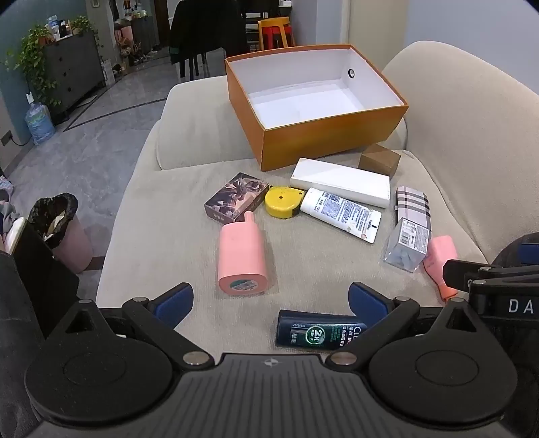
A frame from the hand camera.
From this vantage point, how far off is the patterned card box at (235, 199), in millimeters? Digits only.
336
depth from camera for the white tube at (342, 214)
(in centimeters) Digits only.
31.8
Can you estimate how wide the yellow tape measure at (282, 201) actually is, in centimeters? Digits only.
4.8
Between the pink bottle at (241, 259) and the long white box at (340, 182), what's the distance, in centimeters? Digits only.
18.8
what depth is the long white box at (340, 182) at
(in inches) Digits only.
13.6
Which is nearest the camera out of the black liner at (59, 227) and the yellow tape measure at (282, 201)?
yellow tape measure
